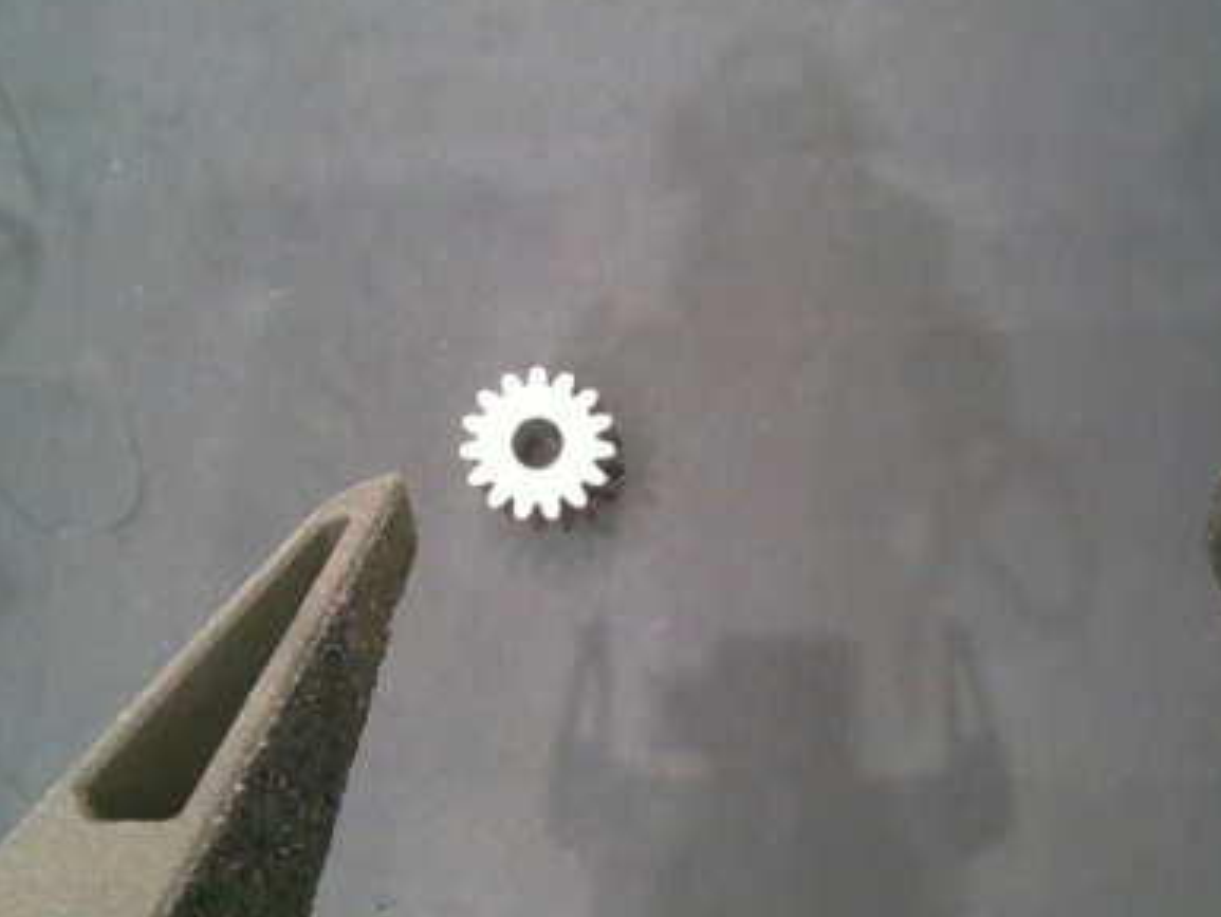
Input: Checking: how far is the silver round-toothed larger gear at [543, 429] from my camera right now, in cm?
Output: 29.0 centimetres.
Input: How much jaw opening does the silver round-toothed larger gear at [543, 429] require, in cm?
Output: 3.9 centimetres.
